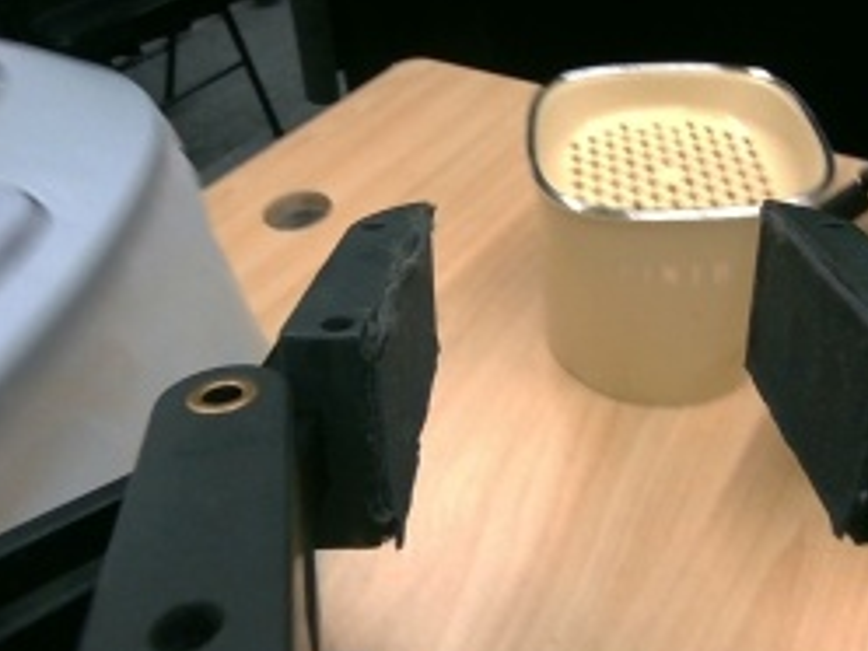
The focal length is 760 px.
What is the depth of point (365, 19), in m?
1.605
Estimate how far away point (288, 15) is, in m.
2.514
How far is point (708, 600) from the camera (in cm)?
32.8
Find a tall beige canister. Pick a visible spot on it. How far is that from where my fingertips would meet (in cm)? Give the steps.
Where the fingertips would meet: pixel (579, 250), depth ≈ 10.8 cm
Tall beige canister: pixel (677, 141), depth ≈ 41.2 cm
Ahead = object depth - fingertip depth = 41.2 - 10.8 = 30.4 cm
Right of the fingertips ≈ 6.6 cm
Down from the fingertips ≈ -7.3 cm
Straight-line distance = √(ahead² + right² + down²) = √(30.4² + 6.6² + (-7.3)²) = 32.0 cm
